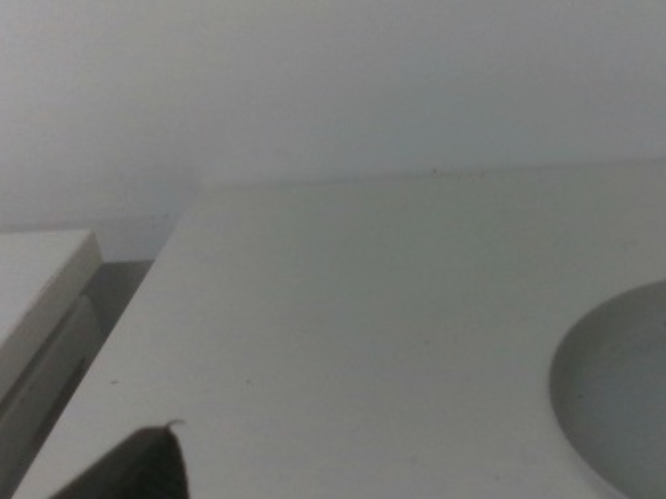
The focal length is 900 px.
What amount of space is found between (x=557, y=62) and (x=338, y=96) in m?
0.15

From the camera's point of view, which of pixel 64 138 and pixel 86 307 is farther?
pixel 64 138

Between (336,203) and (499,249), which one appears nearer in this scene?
(499,249)

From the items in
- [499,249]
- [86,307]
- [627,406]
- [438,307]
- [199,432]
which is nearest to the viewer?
[627,406]

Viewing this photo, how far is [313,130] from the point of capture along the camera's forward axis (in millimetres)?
634

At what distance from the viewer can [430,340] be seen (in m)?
0.45

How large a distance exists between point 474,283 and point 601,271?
0.07 metres

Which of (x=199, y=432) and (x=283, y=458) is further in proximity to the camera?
(x=199, y=432)

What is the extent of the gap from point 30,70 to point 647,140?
1.386 ft

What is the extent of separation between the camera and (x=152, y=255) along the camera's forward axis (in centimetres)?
70.2

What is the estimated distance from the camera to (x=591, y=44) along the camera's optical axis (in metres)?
0.58

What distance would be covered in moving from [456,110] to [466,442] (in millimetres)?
299

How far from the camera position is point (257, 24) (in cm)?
60.2

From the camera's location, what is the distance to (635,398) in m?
0.38

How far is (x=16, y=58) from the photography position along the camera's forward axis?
636 mm

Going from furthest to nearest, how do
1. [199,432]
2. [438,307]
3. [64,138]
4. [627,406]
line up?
[64,138]
[438,307]
[199,432]
[627,406]

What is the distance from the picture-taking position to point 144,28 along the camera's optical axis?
0.61m

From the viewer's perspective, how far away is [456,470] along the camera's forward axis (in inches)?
14.19

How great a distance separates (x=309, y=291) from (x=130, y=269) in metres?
0.23

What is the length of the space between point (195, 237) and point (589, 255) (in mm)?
252

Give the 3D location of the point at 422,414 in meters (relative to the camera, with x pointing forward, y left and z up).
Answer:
(0.395, -0.039, -0.073)

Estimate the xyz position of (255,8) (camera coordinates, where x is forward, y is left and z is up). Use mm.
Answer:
(597, 49, 156)

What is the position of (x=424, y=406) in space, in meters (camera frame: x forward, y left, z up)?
(0.399, -0.041, -0.070)
